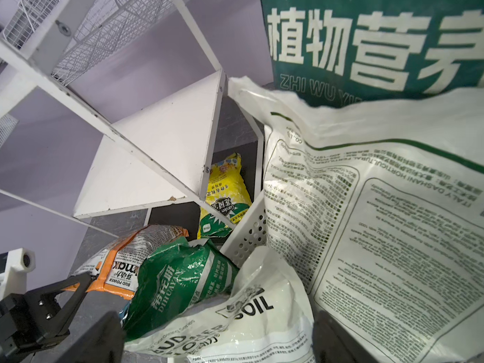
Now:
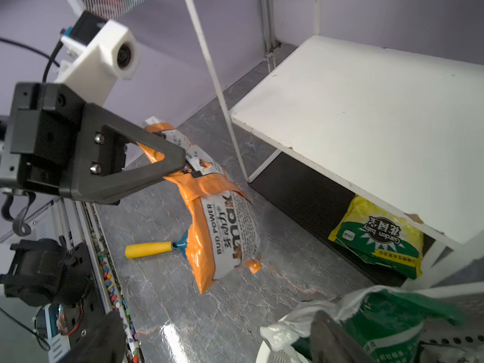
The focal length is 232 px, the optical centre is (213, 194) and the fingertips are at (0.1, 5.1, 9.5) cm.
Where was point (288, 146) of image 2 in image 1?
[107, 209]
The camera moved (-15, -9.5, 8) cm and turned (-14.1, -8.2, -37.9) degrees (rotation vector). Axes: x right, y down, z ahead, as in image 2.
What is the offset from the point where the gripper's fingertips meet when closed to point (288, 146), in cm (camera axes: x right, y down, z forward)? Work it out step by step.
Same point in image 1: (107, 209)
Lens distortion: small
Corrected for the turn = (107, 209) rotated by (14.1, 8.2, 37.9) degrees = (170, 98)
Disparity in x = 170 - 288 = -118 px
Pixels from centre = 170 - 213 = -43 px
Depth = (focal length * move right - pixels from centre * move ahead) / disparity = (232 * (-15) - (-43) * 8) / (-118) = (-3480 - (-344)) / (-118) = -3136 / (-118) = 26.6 cm
Right of the camera: about 8.6 cm
Down from the camera: about -5.2 cm
Offset = (right, down, depth) - fingertips = (8.6, -5.2, 26.6) - (0.1, 5.1, 9.5) = (8.5, -10.3, 17.1) cm
Between the fingers? no
